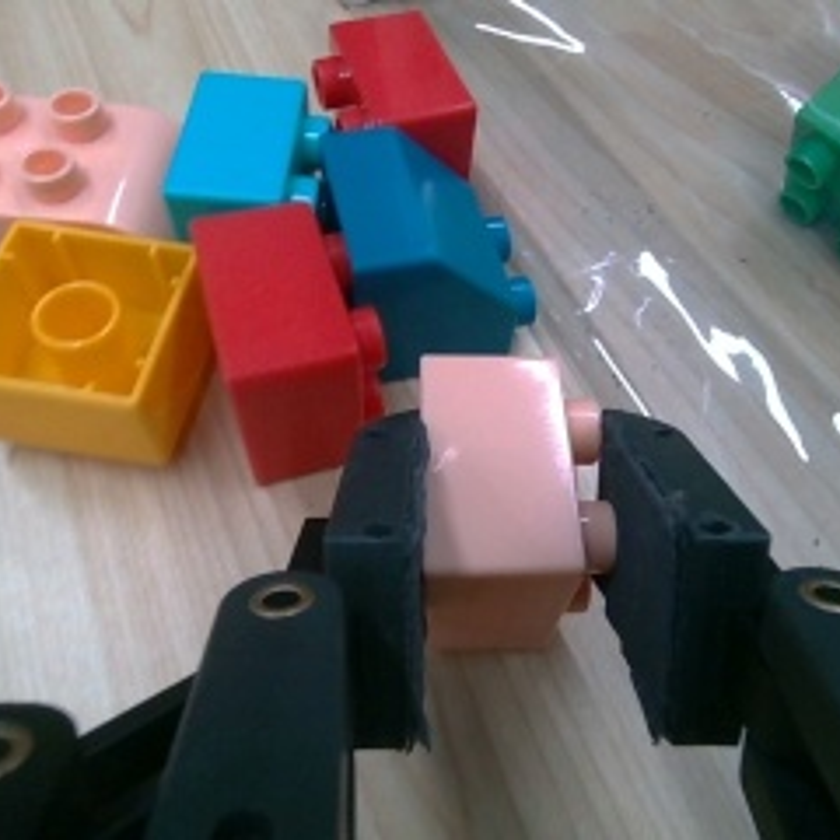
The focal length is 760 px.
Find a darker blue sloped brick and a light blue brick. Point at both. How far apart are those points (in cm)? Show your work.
Darker blue sloped brick: pixel (421, 246), depth ≈ 11.6 cm
Light blue brick: pixel (239, 148), depth ≈ 12.5 cm
Gap across the image ≈ 3.5 cm
Depth gap = 12.5 - 11.6 = 0.9 cm
Distance = sqrt(gap across the image^2 + depth gap^2) = sqrt(3.5^2 + 0.9^2) = 3.6 cm
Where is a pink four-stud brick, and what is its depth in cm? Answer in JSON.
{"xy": [36, 166], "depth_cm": 13.4}
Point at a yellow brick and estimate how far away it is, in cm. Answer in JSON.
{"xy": [75, 341], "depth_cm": 12.3}
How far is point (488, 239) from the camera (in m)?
0.139
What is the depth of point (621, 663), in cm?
11.8
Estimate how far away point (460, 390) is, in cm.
9.5
